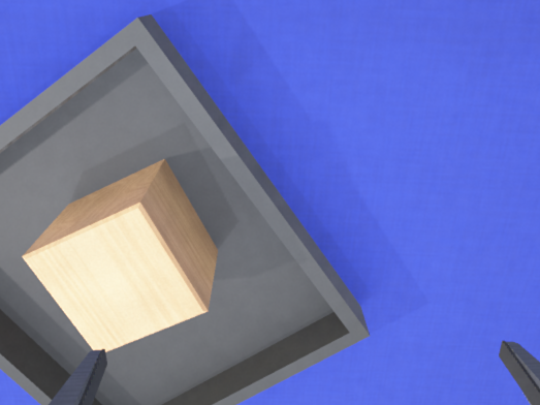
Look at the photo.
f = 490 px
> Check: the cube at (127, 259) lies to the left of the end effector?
yes
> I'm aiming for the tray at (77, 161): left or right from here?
left
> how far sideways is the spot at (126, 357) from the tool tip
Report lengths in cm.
7.7 centimeters left
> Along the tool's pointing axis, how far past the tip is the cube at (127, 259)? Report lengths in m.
0.067 meters
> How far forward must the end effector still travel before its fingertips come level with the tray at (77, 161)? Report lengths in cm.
11.7 centimeters
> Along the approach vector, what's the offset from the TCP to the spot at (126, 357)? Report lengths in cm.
11.7 centimeters
